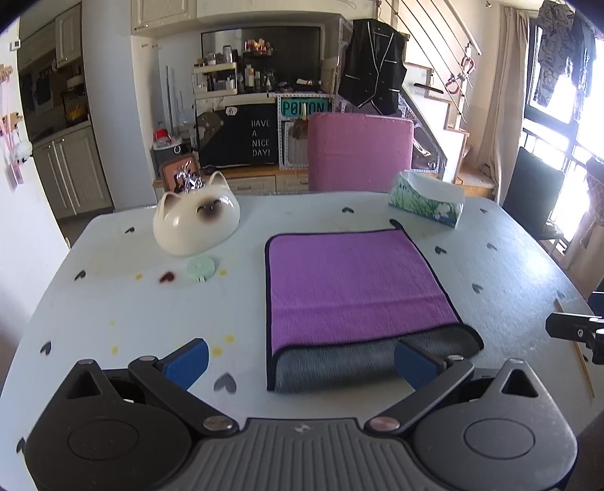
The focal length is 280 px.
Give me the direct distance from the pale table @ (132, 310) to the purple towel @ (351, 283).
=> Around 34.8 cm, point to point.
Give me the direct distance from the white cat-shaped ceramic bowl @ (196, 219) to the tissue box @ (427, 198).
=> Around 47.1 cm, point to point.
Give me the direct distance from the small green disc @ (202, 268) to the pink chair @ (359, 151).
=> Around 157.4 cm, point to point.
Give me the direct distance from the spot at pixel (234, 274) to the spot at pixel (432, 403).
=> Around 41.1 cm, point to point.
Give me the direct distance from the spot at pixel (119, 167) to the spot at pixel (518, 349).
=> Around 242.5 cm, point to point.
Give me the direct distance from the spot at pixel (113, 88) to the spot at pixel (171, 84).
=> Around 55.4 cm, point to point.
